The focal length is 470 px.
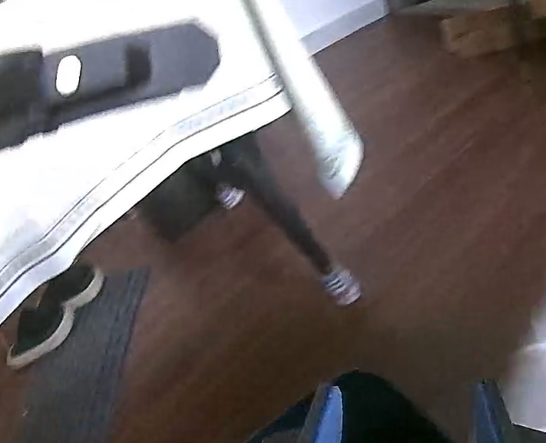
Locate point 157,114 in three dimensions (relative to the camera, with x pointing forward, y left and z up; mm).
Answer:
(525, 138, 122)

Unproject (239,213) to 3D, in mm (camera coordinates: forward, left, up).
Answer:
(1272, 92, 23)

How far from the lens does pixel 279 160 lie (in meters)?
1.406

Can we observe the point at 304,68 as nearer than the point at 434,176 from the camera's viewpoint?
Yes

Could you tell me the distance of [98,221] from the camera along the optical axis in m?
0.517

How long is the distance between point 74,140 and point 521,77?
1284mm

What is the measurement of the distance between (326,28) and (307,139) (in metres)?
1.642

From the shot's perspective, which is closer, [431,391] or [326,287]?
[431,391]

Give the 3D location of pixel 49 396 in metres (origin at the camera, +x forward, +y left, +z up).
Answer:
(1.065, 0.605, -0.414)

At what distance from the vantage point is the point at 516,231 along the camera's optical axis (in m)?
0.828

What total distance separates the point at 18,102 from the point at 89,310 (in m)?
1.280

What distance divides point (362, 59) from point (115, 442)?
1.569 meters

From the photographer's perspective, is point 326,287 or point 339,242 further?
point 339,242

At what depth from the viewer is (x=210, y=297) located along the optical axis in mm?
1069

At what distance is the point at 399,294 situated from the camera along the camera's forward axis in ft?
2.761

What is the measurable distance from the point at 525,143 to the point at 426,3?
1.437 metres

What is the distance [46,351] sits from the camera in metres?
1.195

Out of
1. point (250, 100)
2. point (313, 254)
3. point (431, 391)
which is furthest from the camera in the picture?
point (313, 254)

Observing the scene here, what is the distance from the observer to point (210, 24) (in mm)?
494

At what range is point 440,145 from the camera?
1.140 metres

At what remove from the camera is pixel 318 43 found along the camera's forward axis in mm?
2054

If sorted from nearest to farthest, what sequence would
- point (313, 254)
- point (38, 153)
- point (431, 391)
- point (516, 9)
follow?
point (38, 153)
point (431, 391)
point (313, 254)
point (516, 9)

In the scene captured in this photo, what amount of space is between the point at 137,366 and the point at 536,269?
86.1 cm
